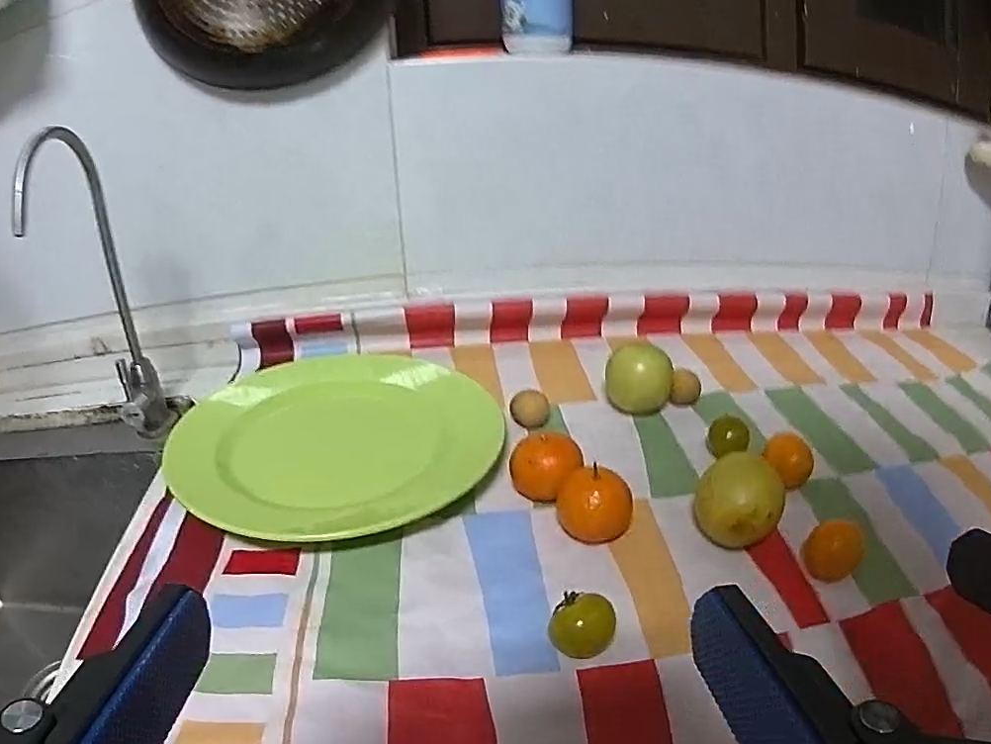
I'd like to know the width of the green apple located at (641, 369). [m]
About 0.047 m across.
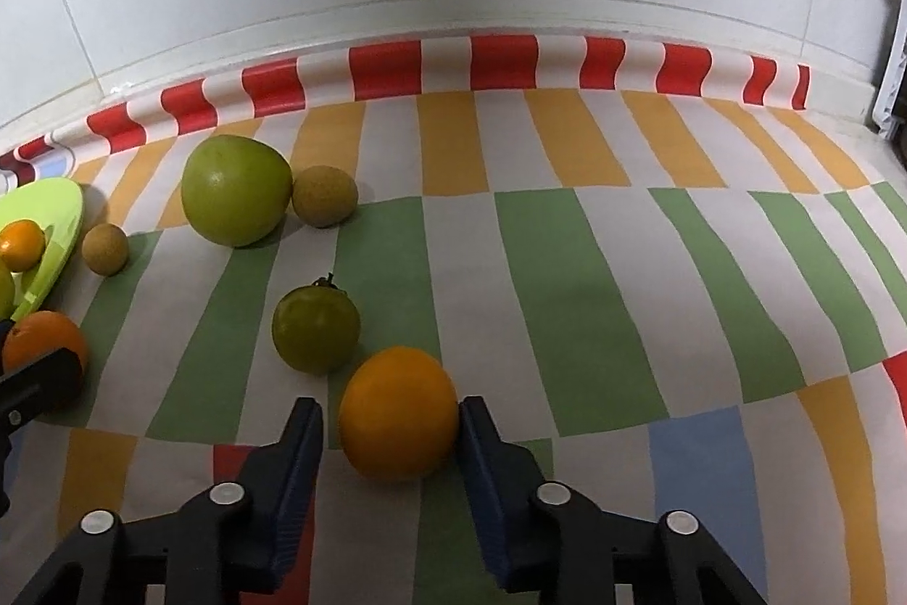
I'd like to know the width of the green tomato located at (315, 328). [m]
About 0.028 m across.
